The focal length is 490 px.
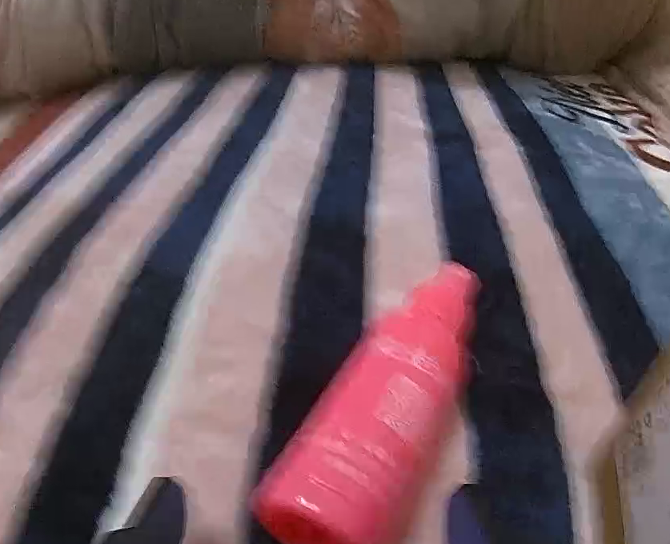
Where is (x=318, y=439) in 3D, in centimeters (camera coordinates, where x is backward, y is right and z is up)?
(-11.6, -0.4, -4.1)

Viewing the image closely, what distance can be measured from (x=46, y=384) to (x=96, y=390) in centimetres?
2.3

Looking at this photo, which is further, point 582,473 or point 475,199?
point 475,199

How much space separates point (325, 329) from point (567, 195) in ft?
0.599

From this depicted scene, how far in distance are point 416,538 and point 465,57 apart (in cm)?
50.5

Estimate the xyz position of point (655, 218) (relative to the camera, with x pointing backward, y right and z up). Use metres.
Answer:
(-0.258, 0.197, 0.042)

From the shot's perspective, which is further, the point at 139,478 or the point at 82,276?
the point at 82,276

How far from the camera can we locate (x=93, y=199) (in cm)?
26.3

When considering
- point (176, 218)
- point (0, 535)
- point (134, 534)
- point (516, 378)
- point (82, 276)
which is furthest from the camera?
point (176, 218)

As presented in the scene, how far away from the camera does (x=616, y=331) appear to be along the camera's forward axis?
0.183 m

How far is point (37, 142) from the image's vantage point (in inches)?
13.73

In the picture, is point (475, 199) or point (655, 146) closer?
point (475, 199)

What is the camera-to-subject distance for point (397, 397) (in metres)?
0.128

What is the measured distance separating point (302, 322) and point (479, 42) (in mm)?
410

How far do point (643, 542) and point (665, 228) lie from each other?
22.3 cm

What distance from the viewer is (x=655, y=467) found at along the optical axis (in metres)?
0.093

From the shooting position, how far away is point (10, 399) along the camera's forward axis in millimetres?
151

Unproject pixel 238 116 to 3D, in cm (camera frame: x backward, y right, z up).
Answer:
(-35.6, -7.1, 12.0)

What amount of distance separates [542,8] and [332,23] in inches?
8.09

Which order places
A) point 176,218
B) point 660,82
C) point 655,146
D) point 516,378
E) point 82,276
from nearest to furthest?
point 516,378
point 82,276
point 176,218
point 655,146
point 660,82

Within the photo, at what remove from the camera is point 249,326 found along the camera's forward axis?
0.594 ft

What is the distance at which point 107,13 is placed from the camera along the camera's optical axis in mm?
385

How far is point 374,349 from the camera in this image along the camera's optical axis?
144mm
